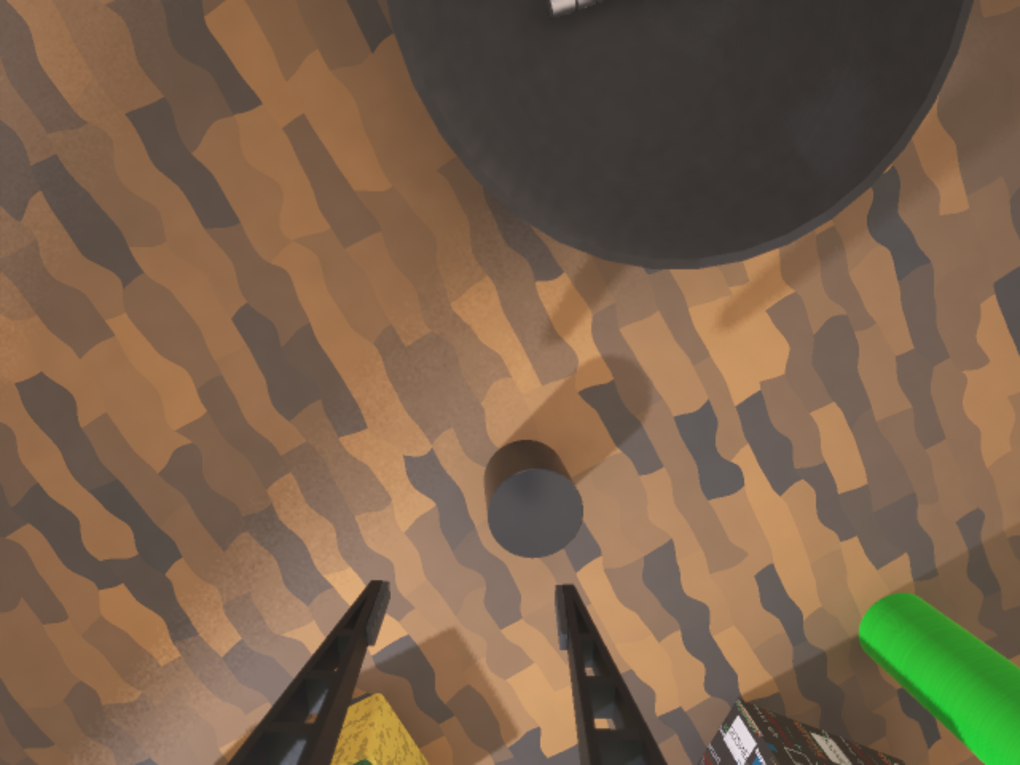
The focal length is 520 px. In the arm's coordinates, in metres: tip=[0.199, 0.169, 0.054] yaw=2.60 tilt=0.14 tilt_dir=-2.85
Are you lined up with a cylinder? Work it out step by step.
Cylinder: at (531, 499)
Going straight down, the gripper lands at: (469, 498)
Gap right in the image ≈ 0.021 m
Gap up in the image ≈ 0.014 m
Image right, in the arm's axes = (cos(yaw), sin(yaw)) = (cos(2.60), sin(2.60)) = (-0.857, 0.516)
Image up, in the arm's axes = (-sin(yaw), cos(yaw)) = (-0.516, -0.857)
Move = gap right × image right + gap up × image up = 0.021 × (-0.857, 0.516) + 0.014 × (-0.516, -0.857) = (-0.025, -0.001) m
Target = tip + move = (0.199, 0.169) + (-0.025, -0.001) = (0.174, 0.168) m
Distance to move = √((-0.025)² + (-0.001)²) = 0.025 m
Lined up (within 0.02 m)? 0.025 ≥ 0.02, so no
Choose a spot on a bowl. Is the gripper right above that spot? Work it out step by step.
Bowl: at (678, 112)
Going straight down, the gripper lands at: (469, 498)
Gap right in the image ≈ 0.076 m
Gap up in the image ≈ 0.153 m
Image right, in the arm's axes = (cos(yaw), sin(yaw)) = (cos(2.60), sin(2.60)) = (-0.857, 0.516)
Image up, in the arm's axes = (-sin(yaw), cos(yaw)) = (-0.516, -0.857)
Move = gap right × image right + gap up × image up = 0.076 × (-0.857, 0.516) + 0.153 × (-0.516, -0.857) = (-0.144, -0.092) m
Target = tip + move = (0.199, 0.169) + (-0.144, -0.092) = (0.055, 0.077) m
Distance to move = √((-0.144)² + (-0.092)²) = 0.171 m
Lined up (within 0.02 m)? 0.171 ≥ 0.02, so no
